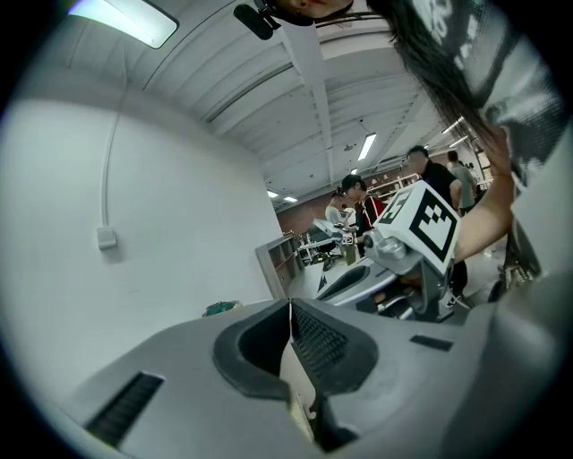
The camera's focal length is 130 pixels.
pixel (302,248) camera distance - 11.7 ft
depth offset pixel (260,199) relative to pixel (165,201) - 4.1 ft
pixel (201,143) distance from viewpoint - 3.6 ft
pixel (202,202) distance from viewpoint - 3.2 ft
closer to viewer pixel (320,139) vs pixel (252,198) - pixel (252,198)
d(pixel (201,143), pixel (202,202)) - 2.3 ft
Euclidean distance pixel (260,199) to pixel (165,201) - 4.4 ft
